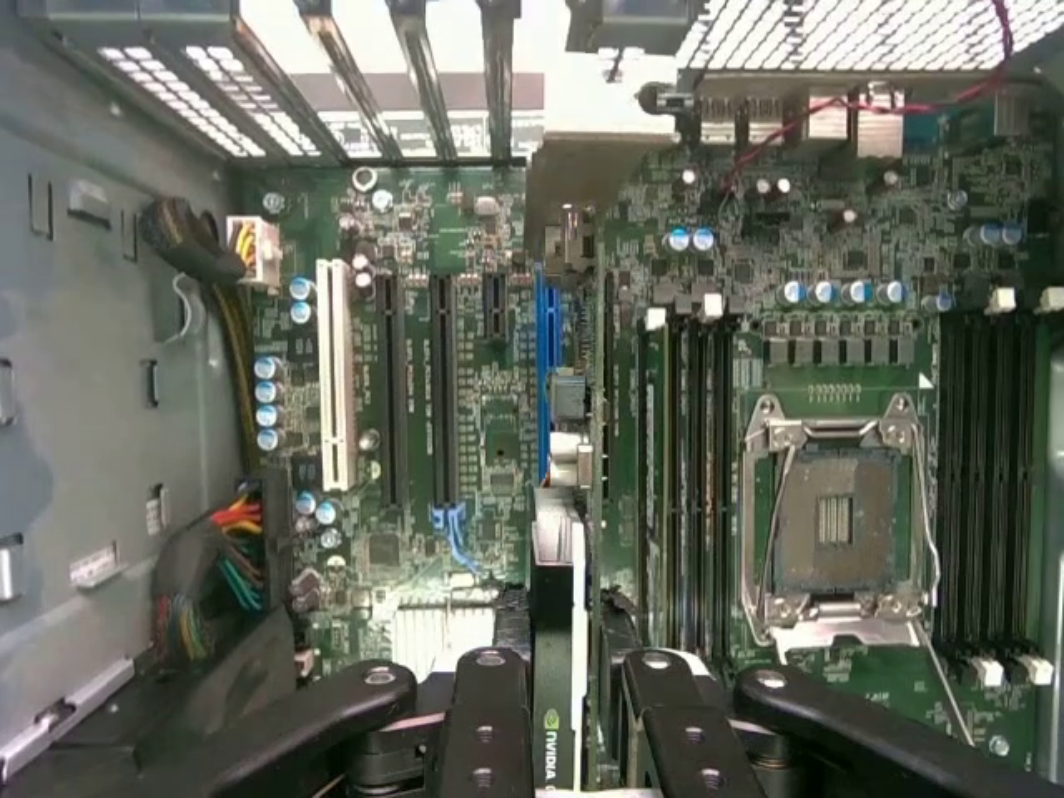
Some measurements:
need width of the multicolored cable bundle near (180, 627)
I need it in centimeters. ~1.4 cm
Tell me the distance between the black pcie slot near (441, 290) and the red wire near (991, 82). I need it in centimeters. ~20.8 cm
